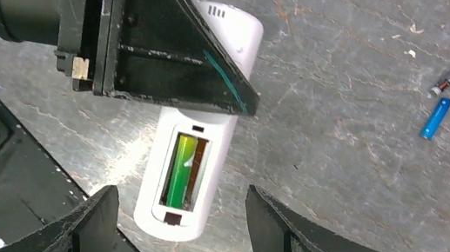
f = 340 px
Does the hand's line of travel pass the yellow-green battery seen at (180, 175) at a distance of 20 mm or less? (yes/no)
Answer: no
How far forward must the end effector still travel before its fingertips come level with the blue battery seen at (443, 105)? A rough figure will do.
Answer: 16 cm in the pointing direction.
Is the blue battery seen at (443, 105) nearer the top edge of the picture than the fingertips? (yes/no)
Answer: Yes.
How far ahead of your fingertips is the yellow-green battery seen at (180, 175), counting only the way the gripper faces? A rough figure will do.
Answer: About 3 cm, forward only.
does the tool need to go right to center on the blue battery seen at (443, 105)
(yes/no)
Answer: yes
